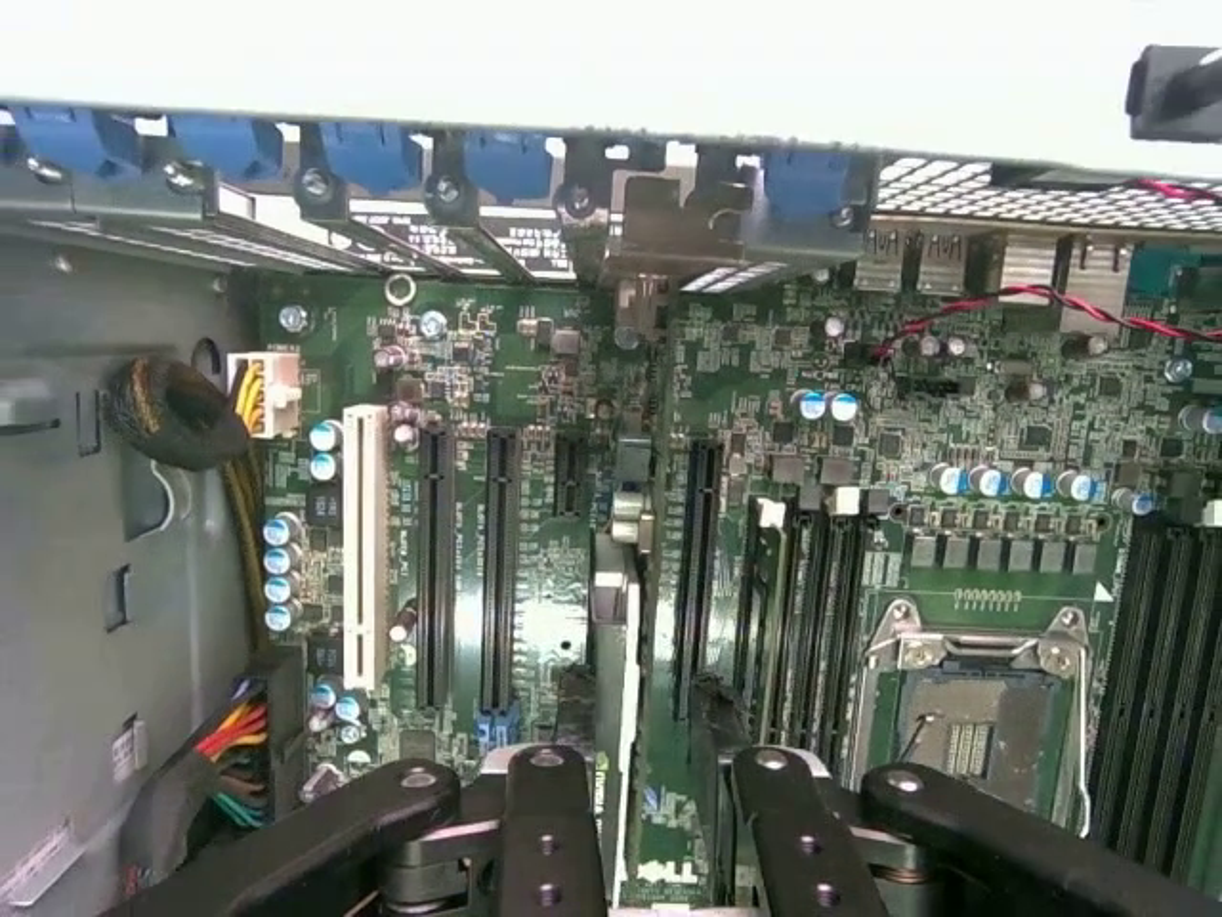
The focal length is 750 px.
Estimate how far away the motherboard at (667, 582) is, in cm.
23.6
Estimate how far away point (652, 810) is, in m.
0.251
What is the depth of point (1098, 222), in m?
0.185
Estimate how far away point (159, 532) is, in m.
0.191
